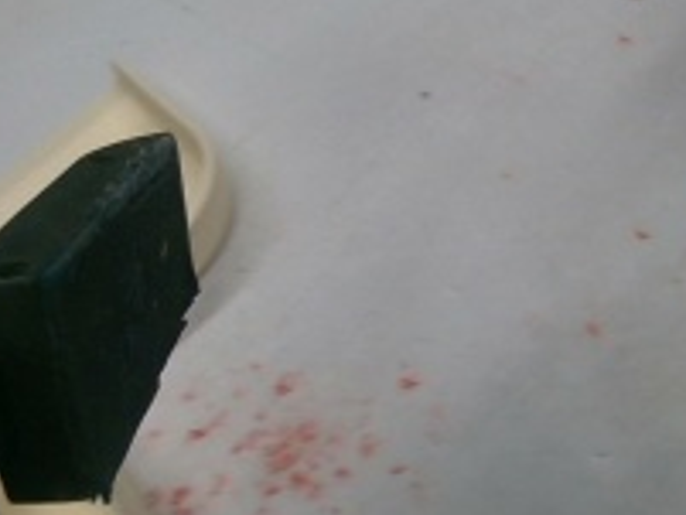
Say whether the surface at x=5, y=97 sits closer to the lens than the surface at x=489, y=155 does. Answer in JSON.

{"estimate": false}

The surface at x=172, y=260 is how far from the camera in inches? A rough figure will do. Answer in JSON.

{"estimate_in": 4}

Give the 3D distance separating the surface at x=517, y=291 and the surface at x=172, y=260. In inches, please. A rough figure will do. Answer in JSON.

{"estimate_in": 4}

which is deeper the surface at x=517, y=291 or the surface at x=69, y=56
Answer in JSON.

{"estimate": "surface at x=69, y=56"}

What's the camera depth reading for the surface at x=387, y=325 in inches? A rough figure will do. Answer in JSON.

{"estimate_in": 8}

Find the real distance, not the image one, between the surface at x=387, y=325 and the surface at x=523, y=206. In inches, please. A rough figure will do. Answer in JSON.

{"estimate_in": 2}

